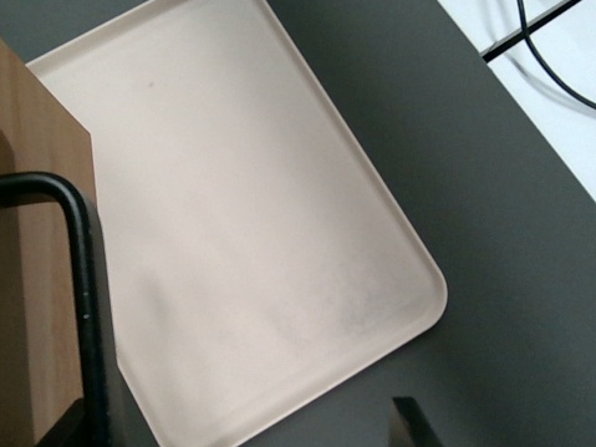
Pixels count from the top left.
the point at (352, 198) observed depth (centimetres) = 43.2
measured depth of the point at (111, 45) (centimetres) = 44.8
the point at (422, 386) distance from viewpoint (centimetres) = 40.2
